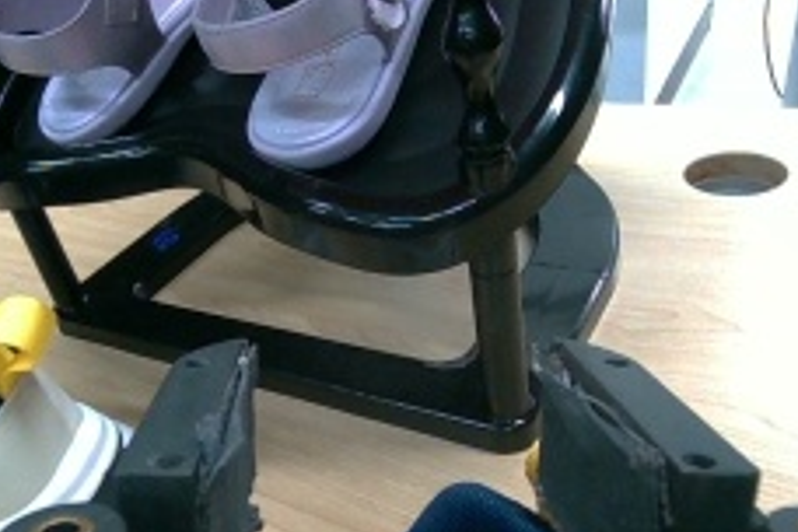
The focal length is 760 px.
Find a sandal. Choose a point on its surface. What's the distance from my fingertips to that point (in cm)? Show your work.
Where the fingertips would meet: at (393, 399), depth ≈ 11.2 cm
Sandal: at (334, 43), depth ≈ 22.7 cm
Forward = object depth − fingertip depth = 22.7 − 11.2 = 11.5 cm
Right of the fingertips ≈ -0.9 cm
Down from the fingertips ≈ -10.0 cm
Distance = √(forward² + right² + down²) = √(11.5² + (-0.9)² + (-10.0)²) = 15.3 cm
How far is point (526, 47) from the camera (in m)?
0.249
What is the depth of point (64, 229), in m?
0.519
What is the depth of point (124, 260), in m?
0.438
